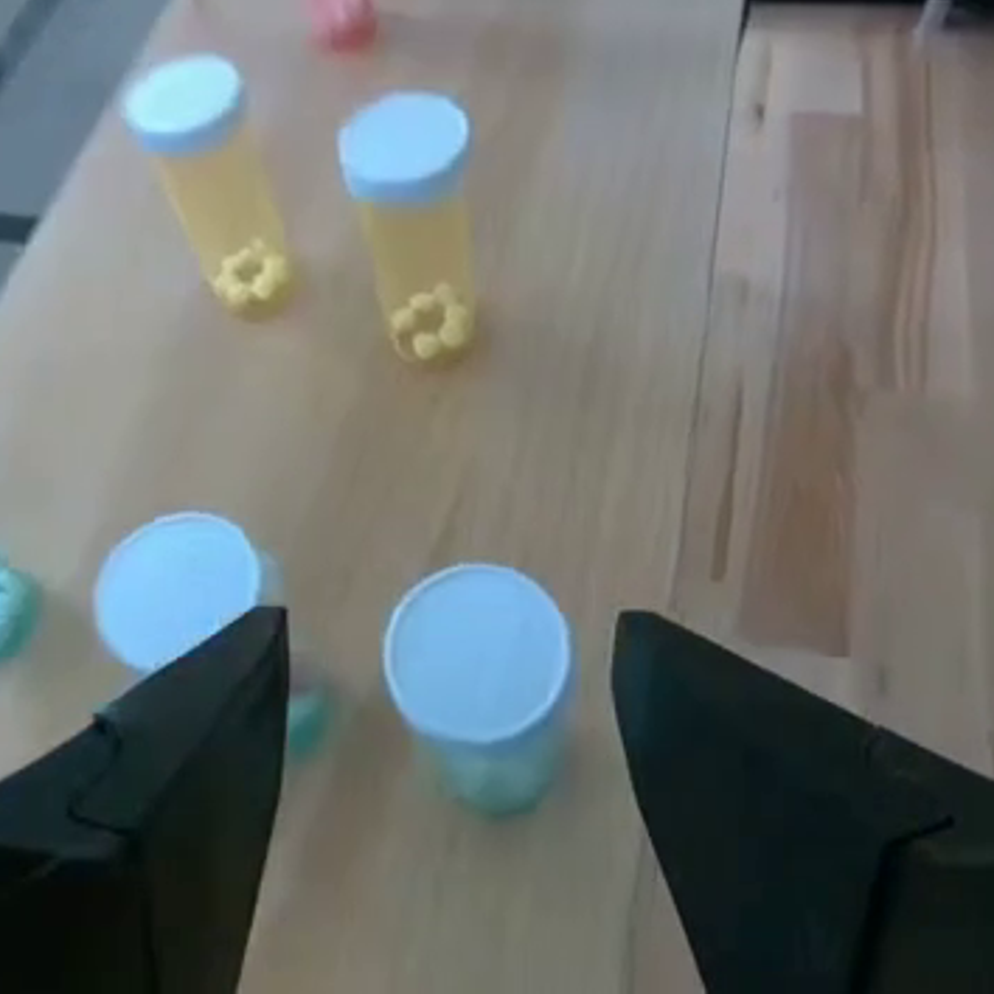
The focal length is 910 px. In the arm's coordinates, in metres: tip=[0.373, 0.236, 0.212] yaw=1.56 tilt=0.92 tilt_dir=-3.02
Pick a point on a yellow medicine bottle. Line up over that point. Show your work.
Yellow medicine bottle: at (183, 105)
Spot straight below the gripper: (481, 702)
Error right in the picture ≈ -0.057 m
Error up in the picture ≈ 0.135 m
Picture right, in the arm's axes = (cos(yaw), sin(yaw)) = (cos(1.56), sin(1.56)) = (0.011, 1.000)
Picture up, in the arm's axes = (-sin(yaw), cos(yaw)) = (-1.000, 0.011)
Move = error right × picture right + error up × picture up = -0.057 × (0.011, 1.000) + 0.135 × (-1.000, 0.011) = (-0.136, -0.056) m
New position = tip + move = (0.373, 0.236) + (-0.136, -0.056) = (0.237, 0.180) m
Length of the move = √((-0.136)² + (-0.056)²) = 0.147 m
Lined up to begin with (within 0.02 m)? 0.147 ≥ 0.02, so no
